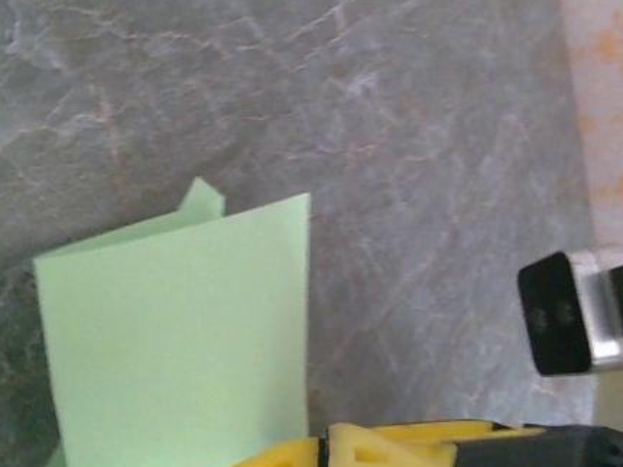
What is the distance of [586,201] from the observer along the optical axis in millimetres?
510

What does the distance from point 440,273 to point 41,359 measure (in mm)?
199

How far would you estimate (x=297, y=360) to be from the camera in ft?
0.598

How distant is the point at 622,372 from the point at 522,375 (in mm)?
187

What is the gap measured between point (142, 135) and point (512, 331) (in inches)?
10.69

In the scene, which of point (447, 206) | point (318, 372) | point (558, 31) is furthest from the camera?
point (558, 31)

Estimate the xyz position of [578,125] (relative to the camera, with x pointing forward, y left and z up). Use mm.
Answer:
(515, -245, 99)

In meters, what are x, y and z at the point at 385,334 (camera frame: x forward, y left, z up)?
(0.242, -0.032, -0.044)

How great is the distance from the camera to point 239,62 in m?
0.192

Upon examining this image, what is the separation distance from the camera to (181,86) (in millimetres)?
172

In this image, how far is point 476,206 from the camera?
327mm

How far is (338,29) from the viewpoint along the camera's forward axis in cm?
23.8

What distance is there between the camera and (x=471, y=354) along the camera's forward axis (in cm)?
30.4

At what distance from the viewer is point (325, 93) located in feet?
0.744

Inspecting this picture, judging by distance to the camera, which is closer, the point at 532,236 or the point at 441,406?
the point at 441,406

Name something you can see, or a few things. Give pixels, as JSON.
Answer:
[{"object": "paper", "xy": [175, 334]}]

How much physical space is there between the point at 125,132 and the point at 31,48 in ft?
0.097

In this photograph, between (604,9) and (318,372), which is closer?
(318,372)
